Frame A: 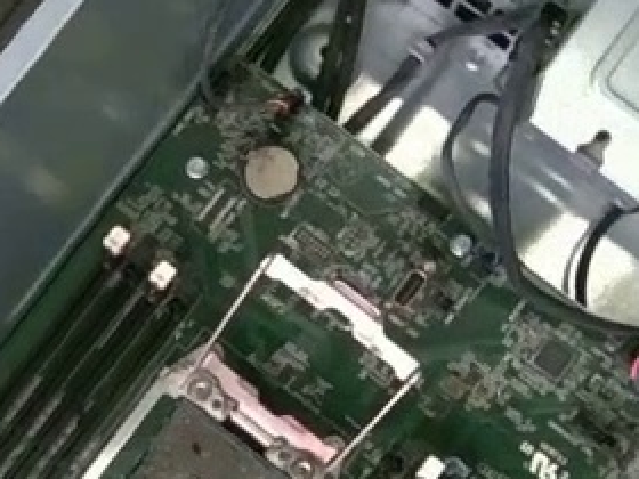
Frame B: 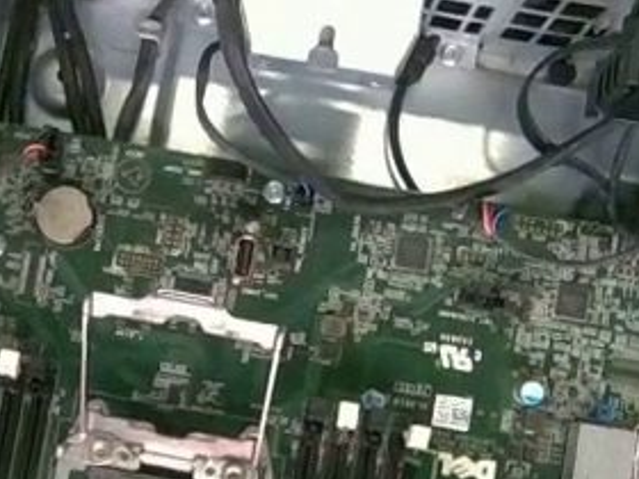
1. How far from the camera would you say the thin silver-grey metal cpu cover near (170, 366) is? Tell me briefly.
31.1 centimetres or so.
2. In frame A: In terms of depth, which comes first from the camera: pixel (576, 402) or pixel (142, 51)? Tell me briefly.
That's pixel (142, 51).
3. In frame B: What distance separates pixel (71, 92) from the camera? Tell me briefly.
33.4 centimetres or so.
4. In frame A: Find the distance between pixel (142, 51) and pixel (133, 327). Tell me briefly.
Looks like 10.3 centimetres.
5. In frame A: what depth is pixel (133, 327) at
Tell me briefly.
32.2 centimetres, roughly.
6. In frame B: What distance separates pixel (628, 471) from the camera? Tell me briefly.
I'd say 30.8 centimetres.
